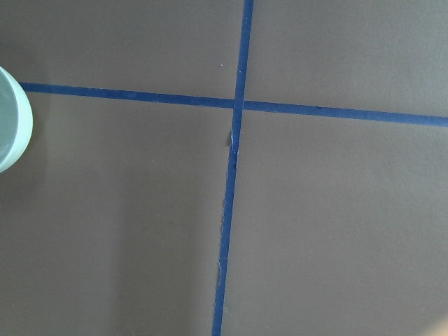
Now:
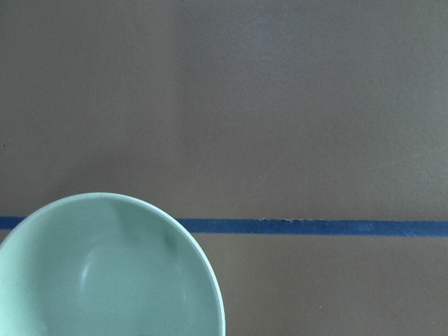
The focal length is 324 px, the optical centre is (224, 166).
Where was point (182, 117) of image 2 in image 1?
[32, 21]
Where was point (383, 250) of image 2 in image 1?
[140, 109]
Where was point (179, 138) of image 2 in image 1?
[30, 34]
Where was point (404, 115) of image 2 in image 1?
[161, 31]
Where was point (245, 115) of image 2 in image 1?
[70, 23]
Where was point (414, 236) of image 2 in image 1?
[157, 102]
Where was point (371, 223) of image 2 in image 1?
[134, 93]
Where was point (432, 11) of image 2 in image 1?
out of view
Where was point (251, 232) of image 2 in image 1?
[67, 94]
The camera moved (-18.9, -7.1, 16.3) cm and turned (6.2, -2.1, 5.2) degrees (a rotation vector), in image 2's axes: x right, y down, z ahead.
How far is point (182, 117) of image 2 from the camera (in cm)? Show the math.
Same point in image 1: (32, 21)
Lens distortion: small
Corrected for the turn = (32, 21) rotated by (-6.2, 2.1, -5.2) degrees = (45, 80)
Shift in x = 45 - 182 = -137 px
Pixels from centre = 45 - 224 = -179 px
Depth = (focal length * move right - pixels from centre * move ahead) / shift = (324 * (-18.9) - (-179) * 16.3) / (-137) = (-6123.6 - (-2917.7)) / (-137) = -3205.9 / (-137) = 23.4 cm
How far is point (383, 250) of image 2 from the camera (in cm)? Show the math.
Same point in image 1: (140, 109)
Lens distortion: small
Corrected for the turn = (140, 109) rotated by (-6.2, 2.1, -5.2) degrees = (150, 152)
Shift in x = 150 - 383 = -233 px
Pixels from centre = 150 - 224 = -74 px
Depth = (focal length * move right - pixels from centre * move ahead) / shift = (324 * (-18.9) - (-74) * 16.3) / (-233) = (-6123.6 - (-1206.2)) / (-233) = -4917.4 / (-233) = 21.1 cm
